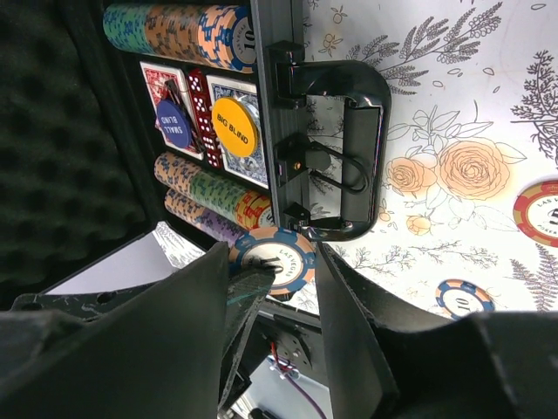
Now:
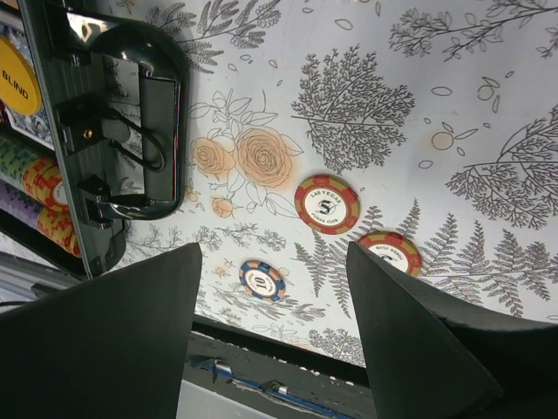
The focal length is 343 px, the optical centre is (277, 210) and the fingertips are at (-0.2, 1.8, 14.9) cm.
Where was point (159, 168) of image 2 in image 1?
[362, 190]
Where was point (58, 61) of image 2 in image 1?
[279, 108]
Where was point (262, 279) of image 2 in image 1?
[466, 300]
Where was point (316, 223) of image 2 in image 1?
[544, 236]
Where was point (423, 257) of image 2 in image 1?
out of view
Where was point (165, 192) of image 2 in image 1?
[361, 213]
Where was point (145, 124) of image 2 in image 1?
[349, 151]
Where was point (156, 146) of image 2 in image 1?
[360, 169]
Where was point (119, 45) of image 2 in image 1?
[333, 85]
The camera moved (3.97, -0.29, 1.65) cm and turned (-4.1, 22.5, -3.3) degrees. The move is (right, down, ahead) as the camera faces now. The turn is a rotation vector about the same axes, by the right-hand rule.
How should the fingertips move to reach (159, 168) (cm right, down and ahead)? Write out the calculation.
Same point in image 1: (362, 190)
Lens distortion: small
Without the rotation = (362, 190) rotated by (4.1, -22.5, 3.3) degrees = (227, 167)
Disparity in x = 227 - 159 = 68 px
Pixels from centre = 227 - 277 = -50 px
Depth = (focal length · move right - pixels from centre · move ahead) / disparity = (343 · 3.97 - (-50) · 1.65) / 68 = (1361.71 - (-82.5)) / 68 = 1444.21 / 68 = 21.2 cm
Right of the camera = (x - centre x) · depth / focal length = (159 - 277) · 21.2 / 343 = -7.3 cm
Down from the camera = (y - centre y) · depth / focal length = (168 - 210) · 21.2 / 343 = -2.6 cm
Offset = (right, down, depth) - fingertips = (-7.3, -2.6, 21.2) - (-0.2, 1.8, 14.9) = (-7.1, -4.4, 6.3) cm
Between the fingers? no
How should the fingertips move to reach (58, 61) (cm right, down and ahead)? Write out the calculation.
Same point in image 1: (279, 108)
Lens distortion: small
Without the rotation = (279, 108) rotated by (4.1, -22.5, 3.3) degrees = (143, 67)
Disparity in x = 143 - 58 = 85 px
Pixels from centre = 143 - 277 = -134 px
Depth = (focal length · move right - pixels from centre · move ahead) / disparity = (343 · 3.97 - (-134) · 1.65) / 85 = (1361.71 - (-221.1)) / 85 = 1582.81 / 85 = 18.6 cm
Right of the camera ≈ -12.0 cm
Down from the camera ≈ -8.2 cm
Offset = (right, down, depth) - fingertips = (-12.0, -8.2, 18.6) - (-0.2, 1.8, 14.9) = (-11.8, -10.0, 3.7) cm
Between the fingers? no
